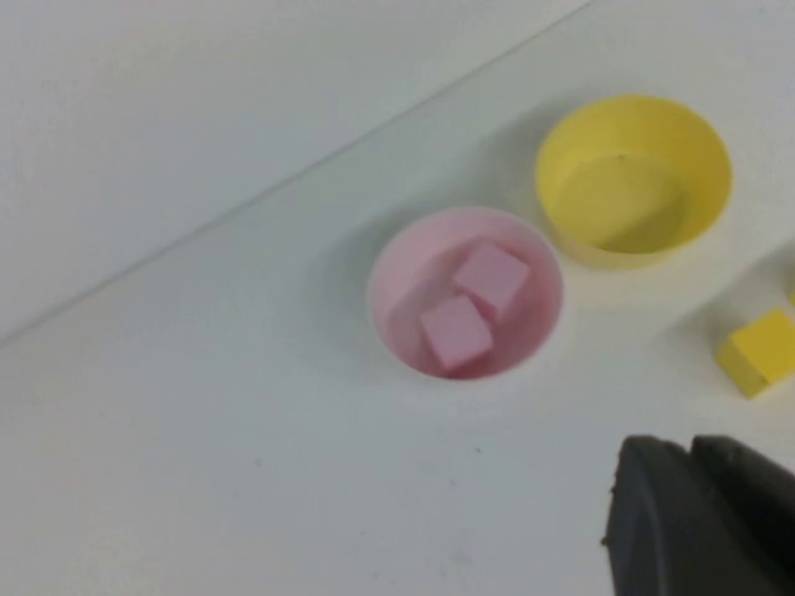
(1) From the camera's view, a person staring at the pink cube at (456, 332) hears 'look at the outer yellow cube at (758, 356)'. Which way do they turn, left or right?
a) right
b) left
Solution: a
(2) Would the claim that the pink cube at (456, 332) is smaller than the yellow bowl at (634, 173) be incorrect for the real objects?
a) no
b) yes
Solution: a
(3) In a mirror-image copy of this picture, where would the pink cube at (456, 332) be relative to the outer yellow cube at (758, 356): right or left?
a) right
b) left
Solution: a
